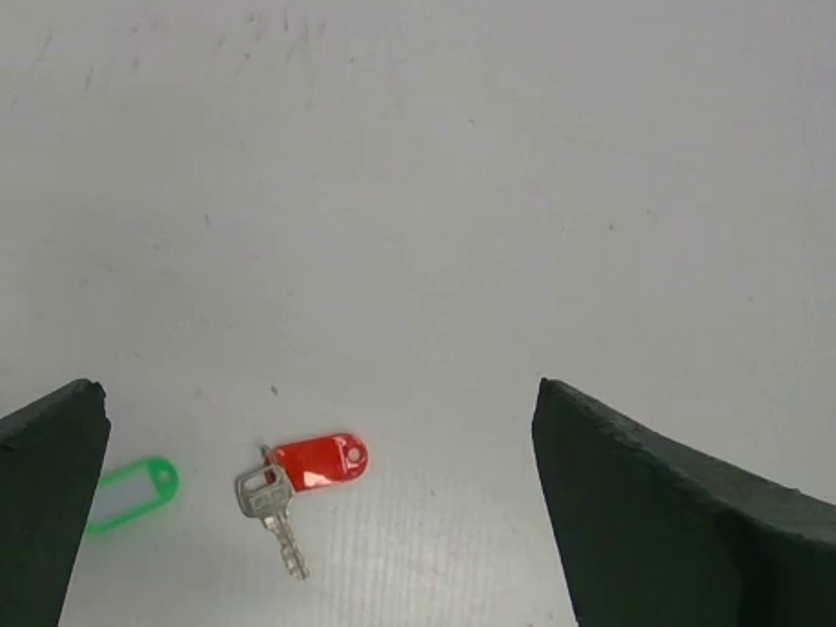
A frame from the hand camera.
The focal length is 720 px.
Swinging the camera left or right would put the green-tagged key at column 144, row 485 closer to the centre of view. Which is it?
Left
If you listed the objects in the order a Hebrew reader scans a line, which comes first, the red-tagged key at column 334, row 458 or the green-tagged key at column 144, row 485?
The red-tagged key
